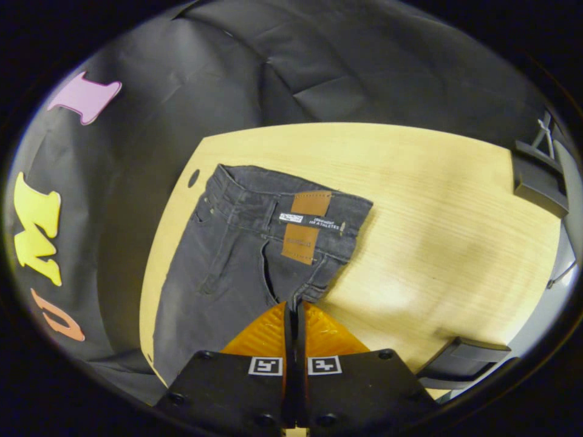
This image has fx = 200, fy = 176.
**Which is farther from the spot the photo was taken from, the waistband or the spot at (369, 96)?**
the spot at (369, 96)

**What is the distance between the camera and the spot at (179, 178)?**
489 millimeters

